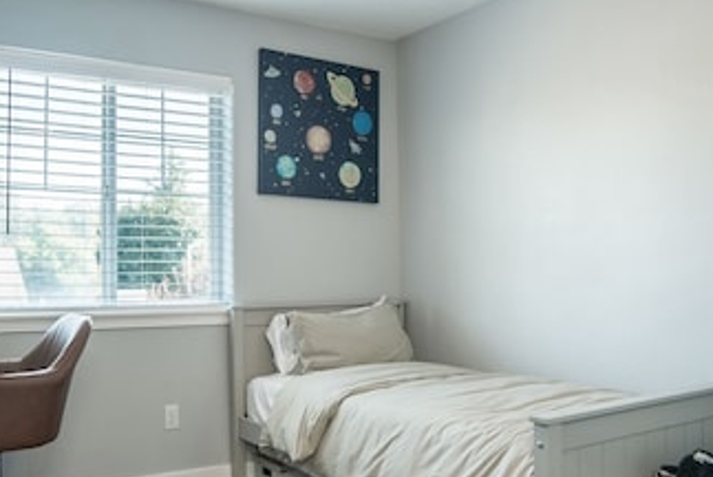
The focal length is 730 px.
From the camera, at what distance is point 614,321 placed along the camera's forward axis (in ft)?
11.2

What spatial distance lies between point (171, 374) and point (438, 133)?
2063mm

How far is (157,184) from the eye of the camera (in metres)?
3.78

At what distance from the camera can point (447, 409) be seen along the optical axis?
2.73 m

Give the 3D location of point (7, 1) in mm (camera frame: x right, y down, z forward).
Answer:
(-1636, -1108, 3365)

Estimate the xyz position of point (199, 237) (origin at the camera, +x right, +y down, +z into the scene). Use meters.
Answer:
(-0.86, 0.00, 3.92)

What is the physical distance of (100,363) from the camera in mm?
3494

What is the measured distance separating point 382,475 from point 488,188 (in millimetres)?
1883

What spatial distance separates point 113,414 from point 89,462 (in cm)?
25

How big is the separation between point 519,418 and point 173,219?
6.92 ft

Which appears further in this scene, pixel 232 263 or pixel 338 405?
pixel 232 263

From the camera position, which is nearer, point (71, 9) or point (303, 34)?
point (71, 9)

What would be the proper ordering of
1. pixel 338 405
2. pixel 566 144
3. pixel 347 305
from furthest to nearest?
pixel 347 305 > pixel 566 144 > pixel 338 405

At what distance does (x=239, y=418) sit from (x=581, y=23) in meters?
2.58

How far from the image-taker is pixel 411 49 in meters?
4.59

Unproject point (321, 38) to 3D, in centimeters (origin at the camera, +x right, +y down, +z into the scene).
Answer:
(-22, -117, 436)

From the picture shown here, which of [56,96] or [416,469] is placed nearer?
[416,469]

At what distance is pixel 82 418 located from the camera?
3430mm

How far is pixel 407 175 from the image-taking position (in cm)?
461

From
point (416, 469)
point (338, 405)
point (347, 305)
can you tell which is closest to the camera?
point (416, 469)

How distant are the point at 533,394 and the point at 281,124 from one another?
2.04 metres

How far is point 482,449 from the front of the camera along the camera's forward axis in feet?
7.80

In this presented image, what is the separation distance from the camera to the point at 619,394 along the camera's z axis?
10.1 feet
